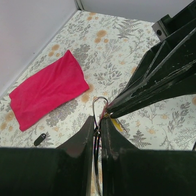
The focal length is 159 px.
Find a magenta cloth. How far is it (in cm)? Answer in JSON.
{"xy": [47, 87], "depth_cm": 59.9}
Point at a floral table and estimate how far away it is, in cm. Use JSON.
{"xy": [133, 45], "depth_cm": 61.5}
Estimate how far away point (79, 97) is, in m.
0.56
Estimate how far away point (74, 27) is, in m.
0.76
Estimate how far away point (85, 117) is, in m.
0.52
